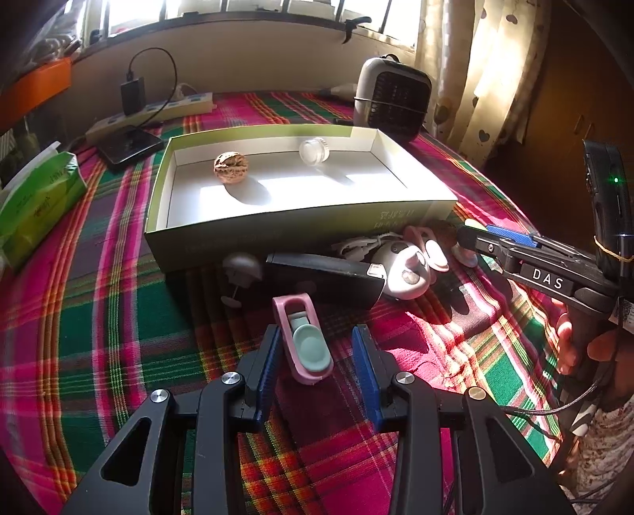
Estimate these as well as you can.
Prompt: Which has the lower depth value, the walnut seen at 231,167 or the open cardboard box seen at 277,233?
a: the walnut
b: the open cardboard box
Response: b

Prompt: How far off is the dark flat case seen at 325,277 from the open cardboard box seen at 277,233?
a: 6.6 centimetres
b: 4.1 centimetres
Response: b

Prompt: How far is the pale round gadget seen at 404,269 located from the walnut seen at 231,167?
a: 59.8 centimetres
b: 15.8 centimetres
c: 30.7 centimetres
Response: b

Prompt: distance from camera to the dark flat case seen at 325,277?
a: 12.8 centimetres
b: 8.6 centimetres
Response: a

